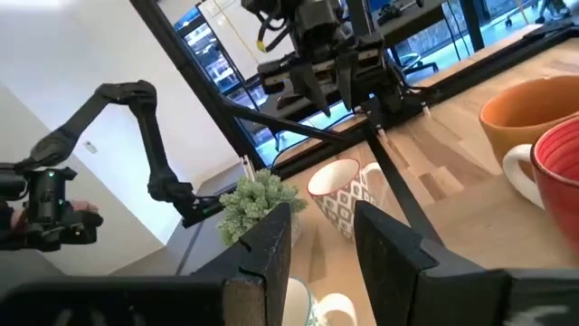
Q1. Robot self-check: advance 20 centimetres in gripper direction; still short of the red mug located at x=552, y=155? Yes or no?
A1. no

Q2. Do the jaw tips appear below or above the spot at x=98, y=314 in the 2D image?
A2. The jaw tips appear above the spot at x=98, y=314 in the 2D image.

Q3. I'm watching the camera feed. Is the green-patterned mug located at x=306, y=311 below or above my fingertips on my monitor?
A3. In the image, the green-patterned mug located at x=306, y=311 is below the fingertips.

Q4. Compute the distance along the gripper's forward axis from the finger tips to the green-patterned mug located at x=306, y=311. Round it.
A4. About 10 centimetres along the axis.

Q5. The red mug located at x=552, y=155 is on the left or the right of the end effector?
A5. My answer: right.

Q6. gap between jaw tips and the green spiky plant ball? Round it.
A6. Around 36 centimetres, I'd say.

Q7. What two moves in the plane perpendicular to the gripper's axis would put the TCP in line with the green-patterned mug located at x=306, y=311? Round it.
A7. You'd go 0 centimetres to the left and 16 centimetres down.

